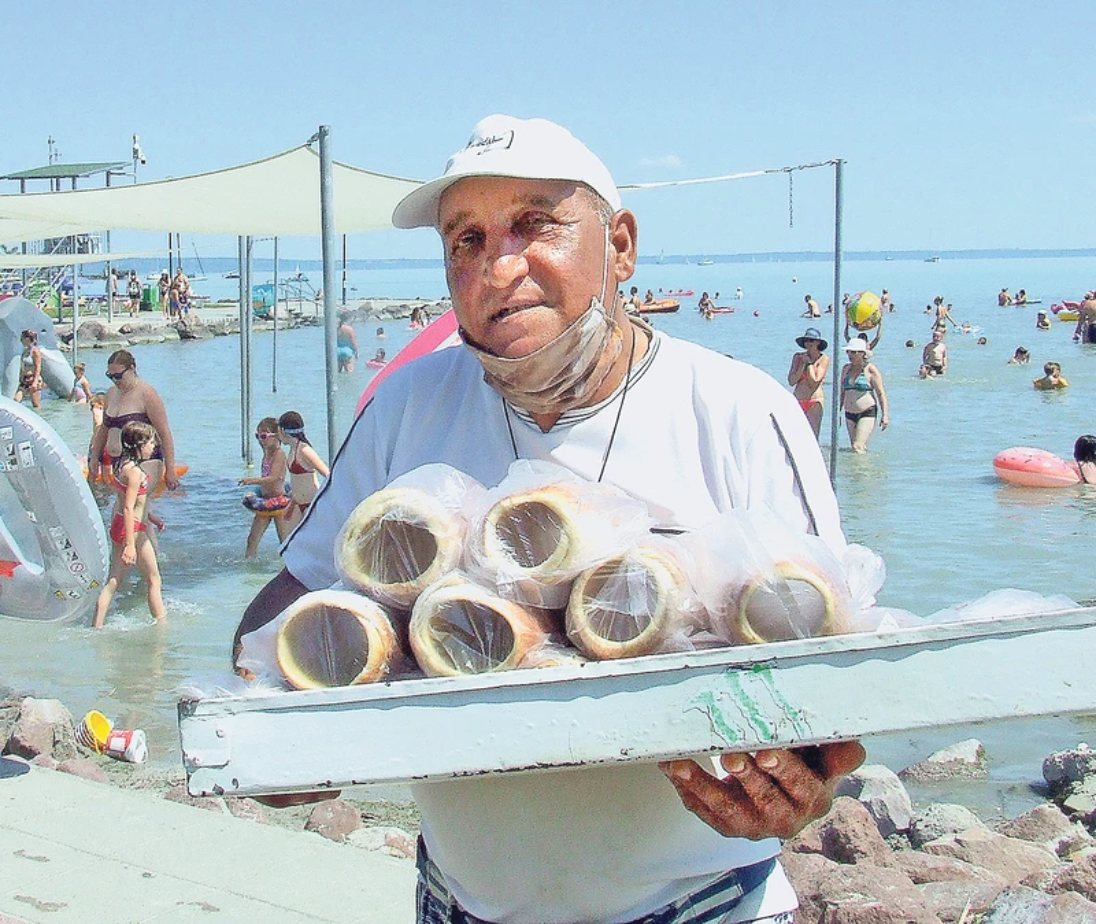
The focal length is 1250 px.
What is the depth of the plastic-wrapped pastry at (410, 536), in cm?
161.4
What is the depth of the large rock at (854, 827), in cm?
479.7
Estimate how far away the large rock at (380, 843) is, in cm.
484.0
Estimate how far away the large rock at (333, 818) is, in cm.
499.2
